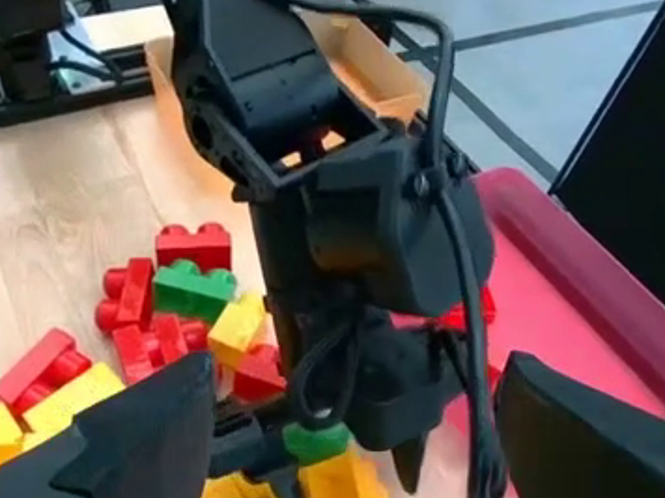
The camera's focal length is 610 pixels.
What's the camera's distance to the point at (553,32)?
about 270.2 centimetres
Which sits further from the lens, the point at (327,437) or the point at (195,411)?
the point at (327,437)
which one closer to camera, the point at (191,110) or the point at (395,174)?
the point at (395,174)
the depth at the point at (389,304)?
about 25.2 centimetres
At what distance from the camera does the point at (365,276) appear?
about 25.8 centimetres
